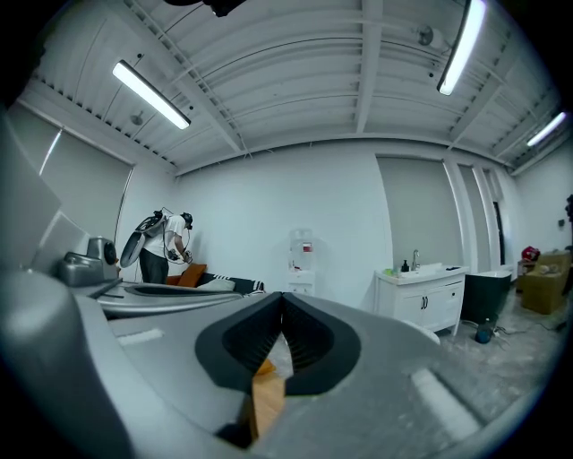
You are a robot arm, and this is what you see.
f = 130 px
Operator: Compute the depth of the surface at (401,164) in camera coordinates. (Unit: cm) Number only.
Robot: 160.4
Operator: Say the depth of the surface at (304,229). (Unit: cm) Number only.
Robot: 149.4
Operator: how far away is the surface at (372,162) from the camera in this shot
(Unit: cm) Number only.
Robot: 164.7
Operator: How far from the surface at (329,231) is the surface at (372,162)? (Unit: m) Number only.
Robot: 1.221
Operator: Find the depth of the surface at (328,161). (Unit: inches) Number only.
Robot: 71.2
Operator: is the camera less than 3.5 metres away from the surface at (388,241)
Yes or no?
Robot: Yes
